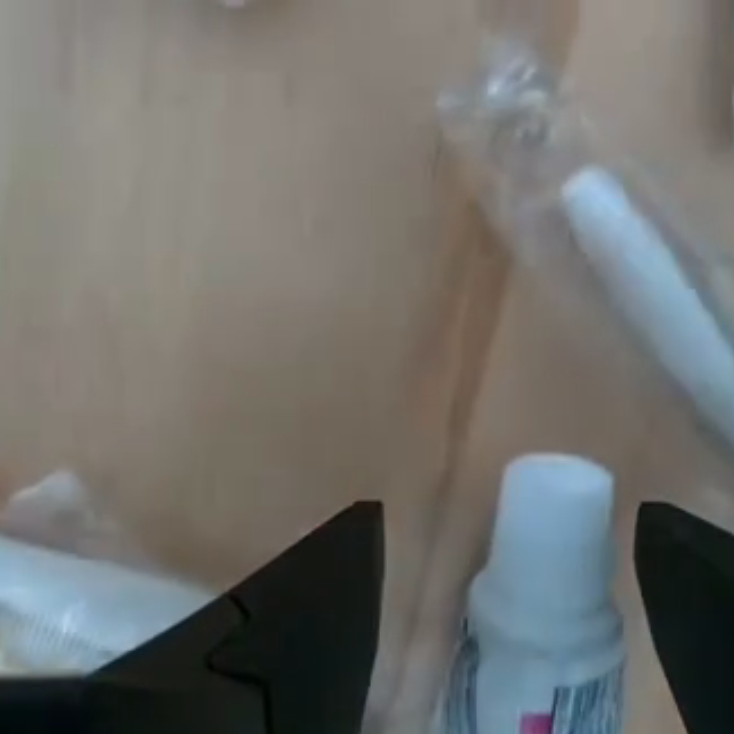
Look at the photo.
Q: Please, the length of the white cap in cm?
A: 2.4 centimeters.
Q: Width of the white cap please. Use cm.
A: 1.7 centimeters.
Q: How far does the white cap lie from the point of view of this shot in cm?
A: 10.3 centimeters.
